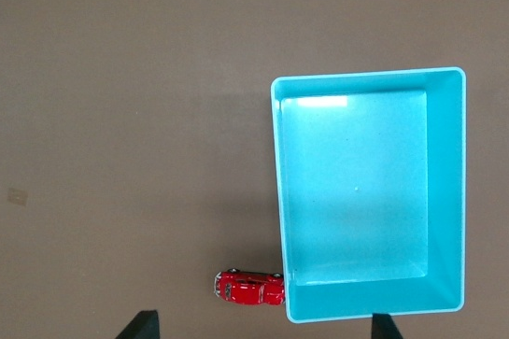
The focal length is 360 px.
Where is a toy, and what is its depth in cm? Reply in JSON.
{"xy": [248, 289], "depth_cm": 54.2}
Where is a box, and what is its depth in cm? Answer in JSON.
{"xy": [374, 302], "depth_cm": 51.7}
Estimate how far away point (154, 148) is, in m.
0.55
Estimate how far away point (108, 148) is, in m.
0.55
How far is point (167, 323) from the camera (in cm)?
58.3
